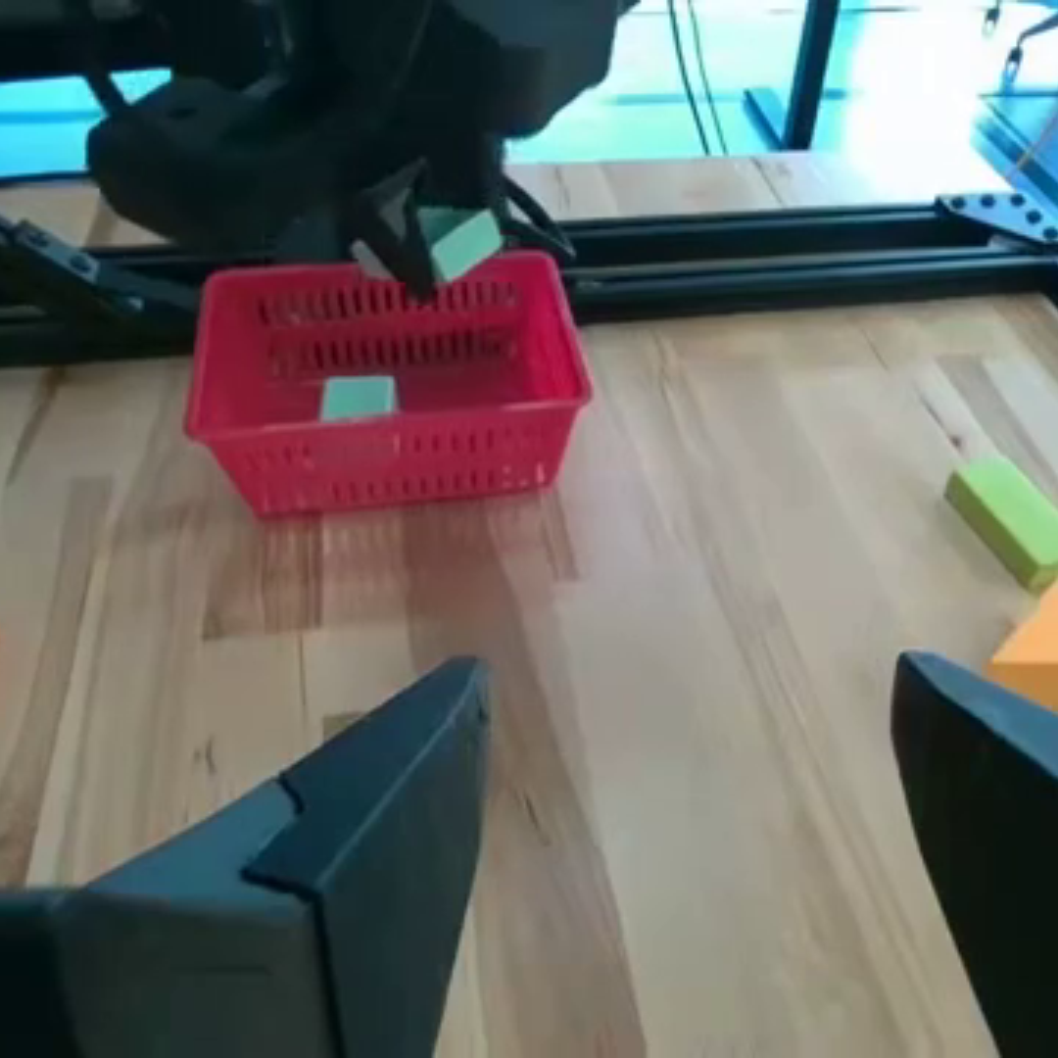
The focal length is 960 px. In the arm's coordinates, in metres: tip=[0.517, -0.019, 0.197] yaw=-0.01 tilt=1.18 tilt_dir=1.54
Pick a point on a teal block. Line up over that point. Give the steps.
Teal block: pixel (374, 386)
Going straight down, the gripper lands: below the picture
Gap right in the picture ≈ -0.109 m
Gap up in the picture ≈ 0.277 m
Picture right, in the arm's axes = (cos(yaw), sin(yaw)) = (cos(-0.01), sin(-0.01)) = (1.000, -0.010)
Picture up, in the arm's axes = (-sin(yaw), cos(yaw)) = (0.010, 1.000)
Move = gap right × picture right + gap up × picture up = -0.109 × (1.000, -0.010) + 0.277 × (0.010, 1.000) = (-0.106, 0.278) m
Target = tip + move = (0.517, -0.019) + (-0.106, 0.278) = (0.411, 0.259) m
Distance to move = √((-0.106)² + 0.278²) = 0.298 m
Already lined up (within 0.02 m)? 0.298 ≥ 0.02, so no
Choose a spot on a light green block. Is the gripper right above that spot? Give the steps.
Light green block: pixel (994, 498)
Going straight down, the gripper lands: below the picture
Gap right in the picture ≈ 0.163 m
Gap up in the picture ≈ 0.248 m
Picture right, in the arm's axes = (cos(yaw), sin(yaw)) = (cos(-0.01), sin(-0.01)) = (1.000, -0.010)
Picture up, in the arm's axes = (-sin(yaw), cos(yaw)) = (0.010, 1.000)
Move = gap right × picture right + gap up × picture up = 0.163 × (1.000, -0.010) + 0.248 × (0.010, 1.000) = (0.165, 0.246) m
Target = tip + move = (0.517, -0.019) + (0.165, 0.246) = (0.682, 0.227) m
Distance to move = √(0.165² + 0.246²) = 0.296 m
Lined up (within 0.02 m)? 0.296 ≥ 0.02, so no
